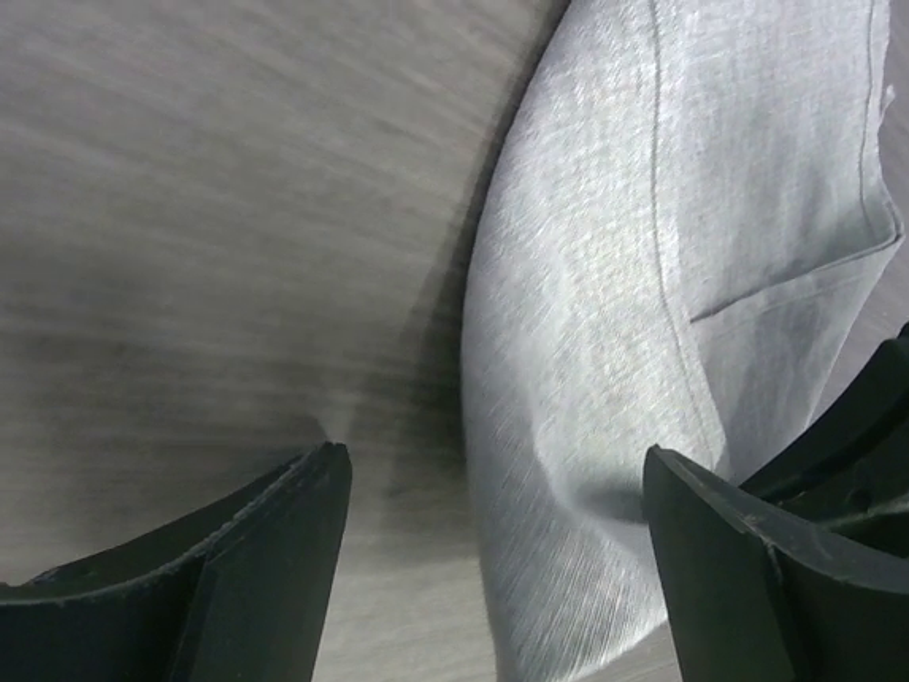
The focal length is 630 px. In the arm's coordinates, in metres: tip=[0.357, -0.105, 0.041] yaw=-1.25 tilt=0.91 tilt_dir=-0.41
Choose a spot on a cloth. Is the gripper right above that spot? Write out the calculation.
Cloth: pixel (692, 230)
Spot straight below the gripper: (425, 430)
Gap right in the picture ≈ 0.118 m
Gap up in the picture ≈ 0.053 m
Picture right, in the arm's axes = (cos(yaw), sin(yaw)) = (cos(-1.25), sin(-1.25)) = (0.315, -0.949)
Picture up, in the arm's axes = (-sin(yaw), cos(yaw)) = (0.949, 0.315)
Move = gap right · picture right + gap up · picture up = 0.118 · (0.315, -0.949) + 0.053 · (0.949, 0.315) = (0.087, -0.095) m
Goal = tip + move = (0.357, -0.105) + (0.087, -0.095) = (0.444, -0.200) m
Distance to move = √(0.087² + (-0.095)²) = 0.129 m
Lined up (within 0.02 m)? 0.129 ≥ 0.02, so no
